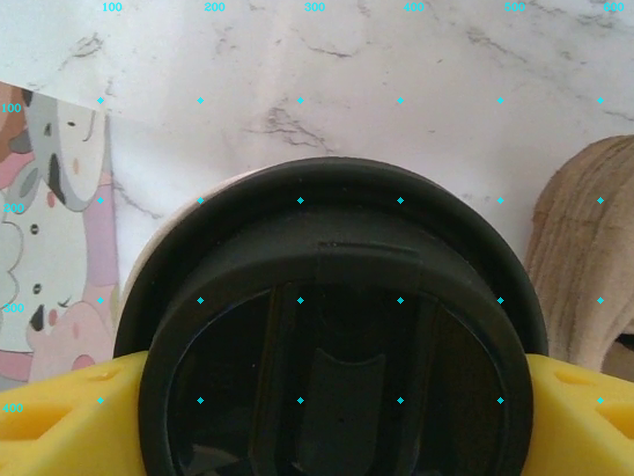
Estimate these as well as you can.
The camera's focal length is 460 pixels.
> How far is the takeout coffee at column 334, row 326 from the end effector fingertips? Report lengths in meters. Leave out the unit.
0.023
